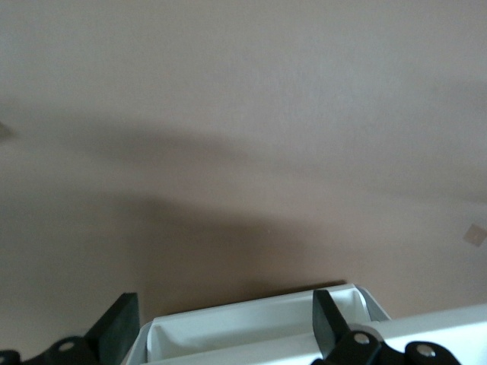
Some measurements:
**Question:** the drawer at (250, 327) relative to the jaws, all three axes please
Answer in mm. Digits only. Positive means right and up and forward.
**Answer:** [16, -124, 178]

